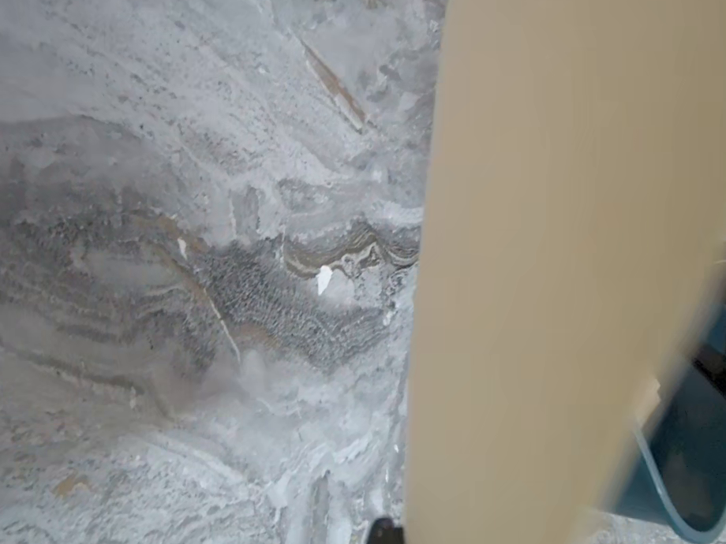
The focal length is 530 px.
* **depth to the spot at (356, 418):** 23.3 cm
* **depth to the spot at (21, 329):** 17.3 cm
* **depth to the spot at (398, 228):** 26.9 cm
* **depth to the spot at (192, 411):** 19.6 cm
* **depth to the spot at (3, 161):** 17.9 cm
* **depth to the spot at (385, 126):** 27.7 cm
